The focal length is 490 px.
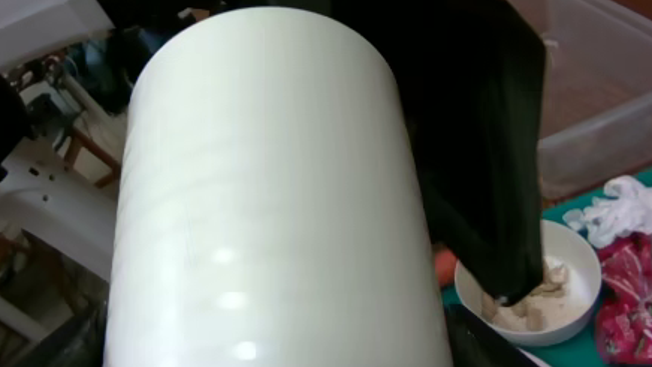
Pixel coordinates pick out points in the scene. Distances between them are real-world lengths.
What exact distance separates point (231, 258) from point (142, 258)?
0.017 metres

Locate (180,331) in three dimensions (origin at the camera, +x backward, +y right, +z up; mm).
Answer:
(-69, -21, -21)

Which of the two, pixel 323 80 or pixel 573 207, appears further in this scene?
pixel 573 207

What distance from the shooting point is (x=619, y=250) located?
0.444 metres

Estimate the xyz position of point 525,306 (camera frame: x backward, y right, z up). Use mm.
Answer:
(-467, 179, -110)

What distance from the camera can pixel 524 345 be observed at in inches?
17.78

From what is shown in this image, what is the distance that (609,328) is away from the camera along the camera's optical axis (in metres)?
0.411

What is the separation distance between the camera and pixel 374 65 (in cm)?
10.3

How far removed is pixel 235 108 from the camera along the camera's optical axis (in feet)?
0.277

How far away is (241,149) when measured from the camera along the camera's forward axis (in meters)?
0.081

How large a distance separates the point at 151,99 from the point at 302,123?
0.033m

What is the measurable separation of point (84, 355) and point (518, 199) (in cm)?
9.1

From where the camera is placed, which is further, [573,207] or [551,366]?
[573,207]

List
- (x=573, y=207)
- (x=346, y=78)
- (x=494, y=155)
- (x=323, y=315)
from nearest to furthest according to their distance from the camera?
(x=323, y=315) < (x=346, y=78) < (x=494, y=155) < (x=573, y=207)

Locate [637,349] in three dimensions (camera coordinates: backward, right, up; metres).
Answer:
(-0.385, 0.225, -0.120)

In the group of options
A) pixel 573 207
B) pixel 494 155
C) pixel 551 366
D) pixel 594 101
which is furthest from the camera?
pixel 594 101

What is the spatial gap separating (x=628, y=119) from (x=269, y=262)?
508 mm

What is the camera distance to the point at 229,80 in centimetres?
8.8

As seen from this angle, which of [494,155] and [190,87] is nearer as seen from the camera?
[190,87]

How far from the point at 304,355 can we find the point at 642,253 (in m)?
0.453

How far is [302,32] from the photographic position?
0.308 ft

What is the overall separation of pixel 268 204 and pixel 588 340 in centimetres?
45.1

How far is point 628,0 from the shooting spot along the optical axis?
0.729m
